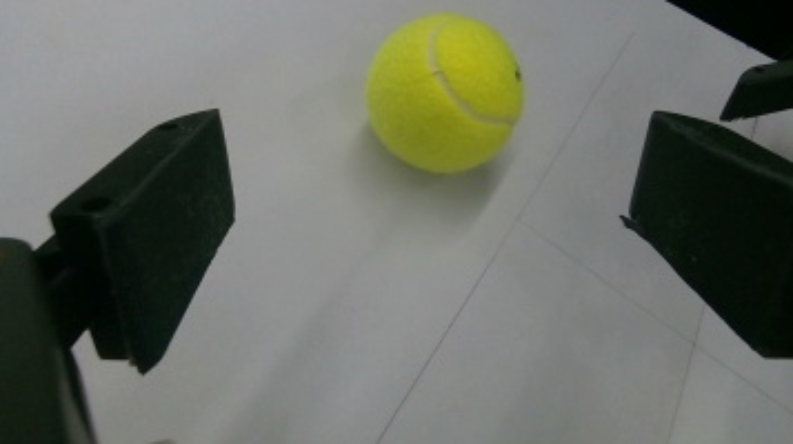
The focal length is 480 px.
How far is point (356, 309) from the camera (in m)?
0.185
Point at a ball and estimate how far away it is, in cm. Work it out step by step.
Location: (443, 92)
Edge pixels: (408, 163), (479, 22)
Size in the image = sqrt((479 - 408)^2 + (163 - 22)^2) = 158 px
Actual size ≈ 6.3 cm
Distance = focal length * actual size / size in the image = 480 * 6.3 / 158 = 19.1 cm
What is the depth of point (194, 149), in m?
0.085
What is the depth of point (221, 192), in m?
0.094
